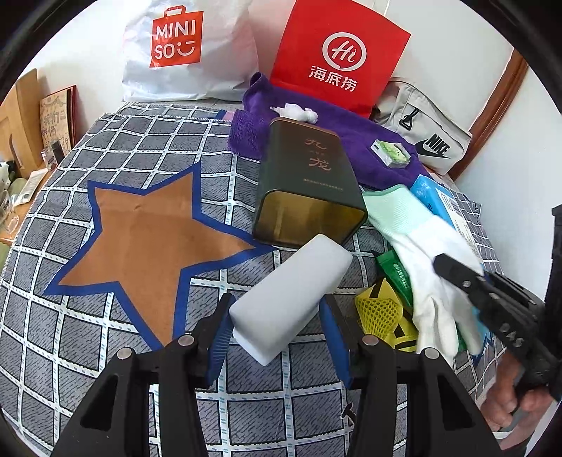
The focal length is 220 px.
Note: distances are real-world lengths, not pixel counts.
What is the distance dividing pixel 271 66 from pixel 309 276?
40.9cm

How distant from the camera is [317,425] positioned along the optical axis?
0.109 m

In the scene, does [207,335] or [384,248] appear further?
[384,248]

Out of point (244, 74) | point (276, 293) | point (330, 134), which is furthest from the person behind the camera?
point (244, 74)

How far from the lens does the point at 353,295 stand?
0.579 feet

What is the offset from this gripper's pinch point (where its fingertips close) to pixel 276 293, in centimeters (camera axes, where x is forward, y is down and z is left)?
(-2.4, -1.0, 0.0)

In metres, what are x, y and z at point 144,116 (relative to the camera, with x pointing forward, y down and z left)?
(0.229, -0.185, 0.194)

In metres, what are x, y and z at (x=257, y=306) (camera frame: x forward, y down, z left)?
(0.102, 0.030, 0.010)

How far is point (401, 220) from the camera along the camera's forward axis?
0.601ft

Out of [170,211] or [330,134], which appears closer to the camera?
[170,211]

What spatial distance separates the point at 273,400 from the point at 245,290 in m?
0.081

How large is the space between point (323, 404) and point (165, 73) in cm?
44.2

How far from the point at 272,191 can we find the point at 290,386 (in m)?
0.130

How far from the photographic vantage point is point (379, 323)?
5.47 inches

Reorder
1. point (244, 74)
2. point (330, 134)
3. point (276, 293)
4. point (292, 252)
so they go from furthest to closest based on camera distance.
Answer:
point (244, 74)
point (330, 134)
point (292, 252)
point (276, 293)

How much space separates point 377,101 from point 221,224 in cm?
42.2

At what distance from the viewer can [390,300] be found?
0.148 m

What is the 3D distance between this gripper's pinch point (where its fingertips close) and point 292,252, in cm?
5.9

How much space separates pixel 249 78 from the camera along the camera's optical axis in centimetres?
29.4

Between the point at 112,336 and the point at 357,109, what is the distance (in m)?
0.514

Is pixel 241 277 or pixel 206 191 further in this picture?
pixel 206 191

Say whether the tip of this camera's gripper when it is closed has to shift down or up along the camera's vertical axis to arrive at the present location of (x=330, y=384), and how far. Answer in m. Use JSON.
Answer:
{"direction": "down", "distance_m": 0.066}

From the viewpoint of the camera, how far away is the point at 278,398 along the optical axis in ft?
0.380

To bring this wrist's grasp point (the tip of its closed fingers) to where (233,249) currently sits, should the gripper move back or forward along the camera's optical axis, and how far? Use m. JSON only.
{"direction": "forward", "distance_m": 0.038}

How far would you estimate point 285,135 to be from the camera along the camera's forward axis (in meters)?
0.174

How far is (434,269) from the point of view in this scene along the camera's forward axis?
0.487ft

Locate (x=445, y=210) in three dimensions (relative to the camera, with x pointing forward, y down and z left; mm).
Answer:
(212, -43, -213)
